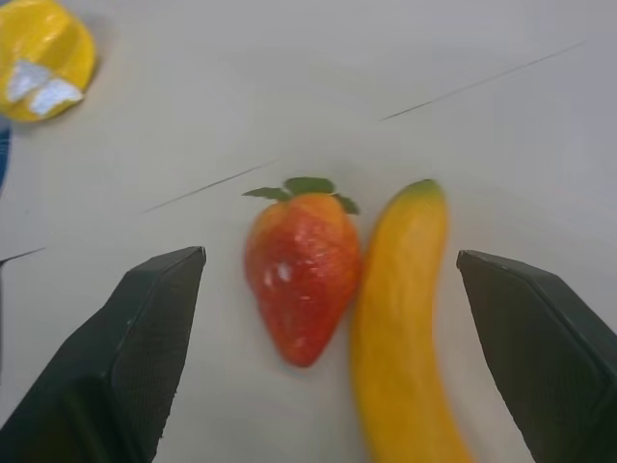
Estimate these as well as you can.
the strawberry at 302,275 camera depth = 6.9 inches.
the point at 384,264 depth value = 6.7 inches.
estimated depth of the point at 504,313 = 3.1 inches.
direct distance the banana at 405,318–the strawberry at 302,275 = 1.9 inches.
the banana at 405,318 distance from viewpoint = 6.2 inches.
the point at 372,280 range from camera = 6.7 inches.
camera-nearest of the point at 424,228 and the point at 556,344 = The point at 556,344.
the point at 135,321 compared to the point at 47,24, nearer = The point at 135,321.
